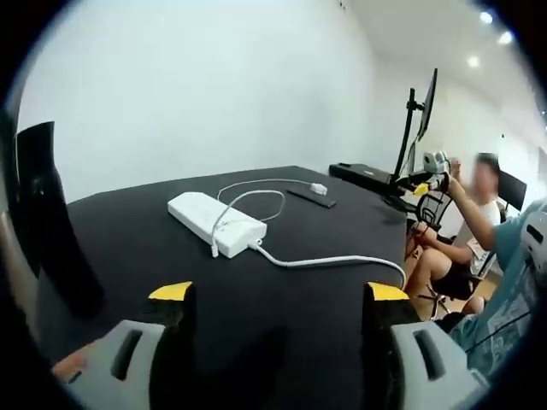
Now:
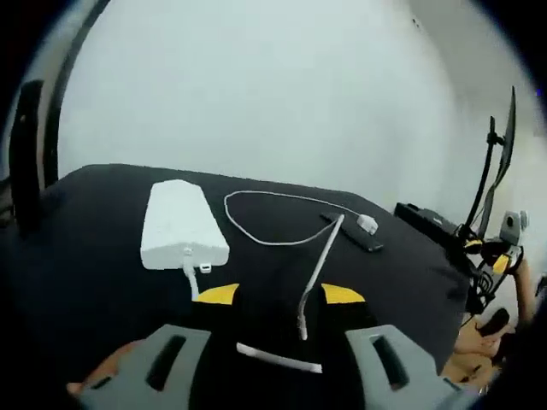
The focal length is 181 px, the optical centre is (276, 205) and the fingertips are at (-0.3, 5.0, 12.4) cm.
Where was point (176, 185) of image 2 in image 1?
[193, 196]
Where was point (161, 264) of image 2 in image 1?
[237, 250]
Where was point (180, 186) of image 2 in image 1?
[196, 196]
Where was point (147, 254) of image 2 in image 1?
[233, 247]
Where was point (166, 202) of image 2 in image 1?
[203, 210]
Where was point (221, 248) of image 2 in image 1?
[263, 225]
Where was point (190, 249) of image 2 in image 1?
[251, 233]
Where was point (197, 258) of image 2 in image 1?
[254, 237]
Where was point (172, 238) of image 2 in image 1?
[239, 230]
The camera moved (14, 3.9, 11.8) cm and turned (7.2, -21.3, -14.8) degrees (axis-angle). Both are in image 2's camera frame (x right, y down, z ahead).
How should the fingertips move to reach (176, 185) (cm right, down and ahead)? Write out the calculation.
Match in image 1: (193, 196)
Lens distortion: significant, but it mostly cancels in the depth
With the camera's turn undone = (193, 196) rotated by (-7.2, 21.3, 14.8) degrees = (267, 208)
Shift in x = 267 − 176 = 91 px
Pixels from centre = 267 − 276 = -9 px
Depth = (focal length × move right − pixels from centre × move ahead) / shift = (181 × 14 − (-9) × 11.8) / 91 = (2534 − (-106.2)) / 91 = 2640.2 / 91 = 29.0 cm
Right of the camera ≈ -18.1 cm
Down from the camera ≈ -3.5 cm
From the fingertips = (right, down, depth) − fingertips = (-18.1, -3.5, 29.0) − (-0.3, 5.0, 12.4) = (-17.8, -8.5, 16.6) cm
Would closing now pinch that exact spot? no
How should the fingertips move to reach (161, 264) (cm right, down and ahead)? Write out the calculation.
Match in image 1: (237, 250)
Lens distortion: too large to triangulate
Depth ≈ 15.2 cm
Right of the camera ≈ -11.8 cm
Down from the camera ≈ 6.1 cm
From the fingertips = (right, down, depth) − fingertips = (-11.8, 6.1, 15.2) − (-0.3, 5.0, 12.4) = (-11.5, 1.1, 2.8) cm
Would closing now pinch that exact spot? no
